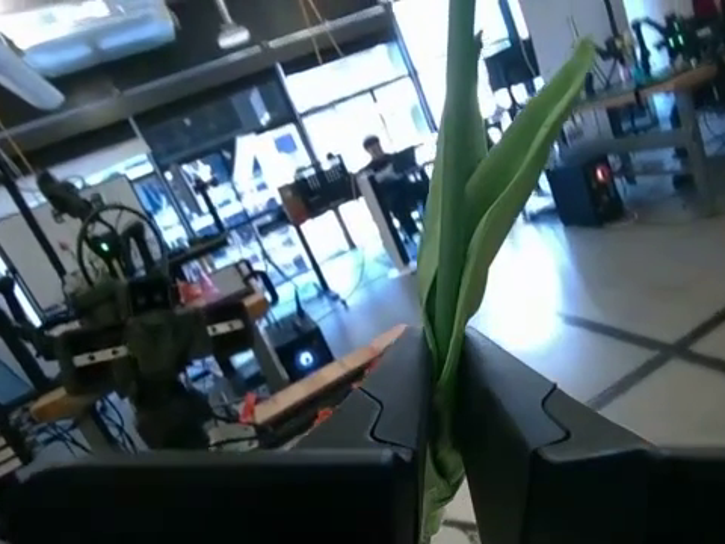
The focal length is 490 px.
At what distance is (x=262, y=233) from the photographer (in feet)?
13.648

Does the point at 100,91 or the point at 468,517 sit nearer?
the point at 468,517

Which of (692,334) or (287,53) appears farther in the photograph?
(287,53)

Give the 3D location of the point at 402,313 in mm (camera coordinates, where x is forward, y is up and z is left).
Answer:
(3361, -284, -284)

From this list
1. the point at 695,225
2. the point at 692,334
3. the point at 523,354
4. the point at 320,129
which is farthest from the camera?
the point at 320,129

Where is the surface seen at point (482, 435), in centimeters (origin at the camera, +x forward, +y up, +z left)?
(8.0, -2.7, -2.0)

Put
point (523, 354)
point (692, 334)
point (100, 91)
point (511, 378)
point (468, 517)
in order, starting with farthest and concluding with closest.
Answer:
point (100, 91)
point (523, 354)
point (692, 334)
point (468, 517)
point (511, 378)

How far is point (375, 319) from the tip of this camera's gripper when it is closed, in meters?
3.367

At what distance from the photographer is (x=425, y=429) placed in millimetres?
69

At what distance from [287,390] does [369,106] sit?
13.320ft

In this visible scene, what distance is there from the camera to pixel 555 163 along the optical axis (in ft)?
11.126

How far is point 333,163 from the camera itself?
412.9 cm

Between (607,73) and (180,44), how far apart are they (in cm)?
326.8

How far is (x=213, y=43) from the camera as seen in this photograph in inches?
159.73

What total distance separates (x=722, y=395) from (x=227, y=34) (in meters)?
4.189

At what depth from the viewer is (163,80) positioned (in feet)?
13.079

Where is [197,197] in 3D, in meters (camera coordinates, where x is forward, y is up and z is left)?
(3.688, 0.550, 1.203)

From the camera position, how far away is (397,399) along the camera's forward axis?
7.0 centimetres

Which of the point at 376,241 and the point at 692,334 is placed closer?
the point at 692,334

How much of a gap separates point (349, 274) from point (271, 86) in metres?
1.748

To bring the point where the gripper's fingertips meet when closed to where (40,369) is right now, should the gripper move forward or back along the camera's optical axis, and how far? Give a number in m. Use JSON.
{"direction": "forward", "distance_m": 1.579}

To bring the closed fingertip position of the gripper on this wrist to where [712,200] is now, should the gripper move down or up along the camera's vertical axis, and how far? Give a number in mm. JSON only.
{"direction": "up", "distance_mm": 465}

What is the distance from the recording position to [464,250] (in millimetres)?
87

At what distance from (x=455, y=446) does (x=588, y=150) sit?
366.6cm

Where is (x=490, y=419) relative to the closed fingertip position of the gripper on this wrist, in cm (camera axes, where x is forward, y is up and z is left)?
(-3.3, -0.6, -0.1)

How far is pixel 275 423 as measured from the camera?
0.765 meters

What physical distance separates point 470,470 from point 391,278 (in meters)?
4.104
